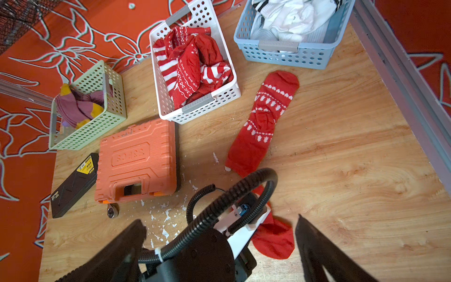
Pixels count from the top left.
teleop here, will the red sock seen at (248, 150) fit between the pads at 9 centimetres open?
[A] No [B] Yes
B
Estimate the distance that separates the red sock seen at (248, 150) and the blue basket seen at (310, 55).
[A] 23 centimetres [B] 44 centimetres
A
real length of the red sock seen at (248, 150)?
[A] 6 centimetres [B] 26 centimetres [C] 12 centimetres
B
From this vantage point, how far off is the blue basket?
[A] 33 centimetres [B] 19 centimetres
A
